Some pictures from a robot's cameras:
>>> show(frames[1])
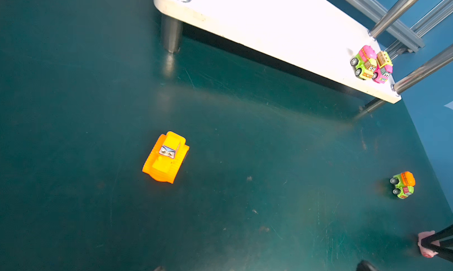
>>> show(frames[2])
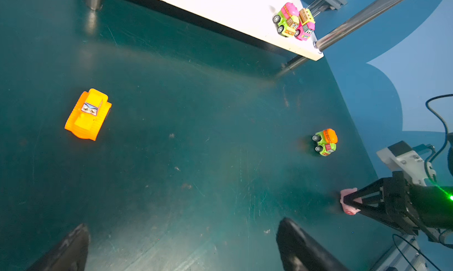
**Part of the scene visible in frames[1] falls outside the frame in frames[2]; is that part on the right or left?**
Left.

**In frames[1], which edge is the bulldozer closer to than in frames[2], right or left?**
Right.

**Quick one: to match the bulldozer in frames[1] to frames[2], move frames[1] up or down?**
Up.

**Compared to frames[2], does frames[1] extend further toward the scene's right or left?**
Left.

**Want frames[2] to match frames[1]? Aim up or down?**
Up.

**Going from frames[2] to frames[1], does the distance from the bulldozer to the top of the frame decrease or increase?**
Increase.

